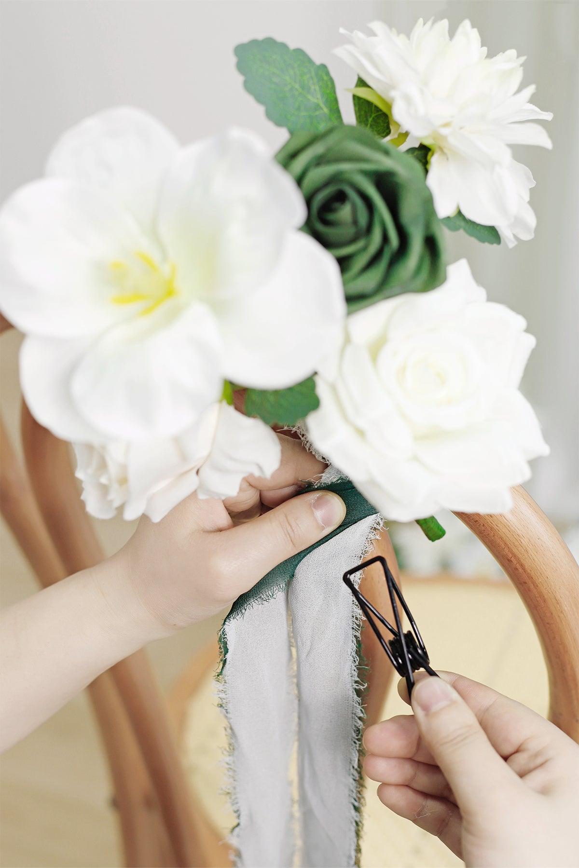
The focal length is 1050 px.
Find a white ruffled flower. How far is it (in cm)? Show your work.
Location: (432, 403)
Edge pixels: (408, 520), (458, 262)
Apparent size = √((458 - 408)² + (520 - 262)²) = 263 px
Physical size ≈ 9.4 cm
Distance = focal length · physical size / apparent size = 1050 · 9.4 / 263 = 37.5 cm
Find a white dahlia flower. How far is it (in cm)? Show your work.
Location: (458, 117)
Edge pixels: (380, 21), (533, 232)
Apparent size = √((533 - 380)² + (232 - 21)²) = 261 px
Physical size ≈ 10.2 cm
Distance = focal length · physical size / apparent size = 1050 · 10.2 / 261 = 41.0 cm
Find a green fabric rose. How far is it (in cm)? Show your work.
Location: (367, 212)
Edge pixels: (315, 133), (421, 291)
Apparent size = √((421 - 315)² + (291 - 133)²) = 190 px
Physical size ≈ 6.8 cm
Distance = focal length · physical size / apparent size = 1050 · 6.8 / 190 = 37.6 cm
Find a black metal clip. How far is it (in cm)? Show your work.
Location: (401, 642)
Edge pixels: (361, 563), (411, 692)
Apparent size = √((411 - 361)² + (692 - 563)²) = 138 px
Physical size ≈ 6.6 cm
Distance = focal length · physical size / apparent size = 1050 · 6.6 / 138 = 50.2 cm
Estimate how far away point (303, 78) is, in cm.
41.4
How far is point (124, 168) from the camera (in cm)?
35.5
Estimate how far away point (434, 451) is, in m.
0.375
